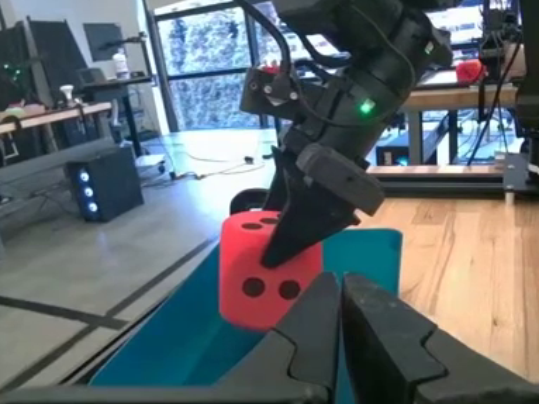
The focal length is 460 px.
Coming at the red die at (262,290) from the side nearest the gripper: is that from the right or left in the image?
A: right
B: left
=> A
Would turning the camera left reduce the error in centring the teal tray at (187,346)?
A: no
B: yes
=> B
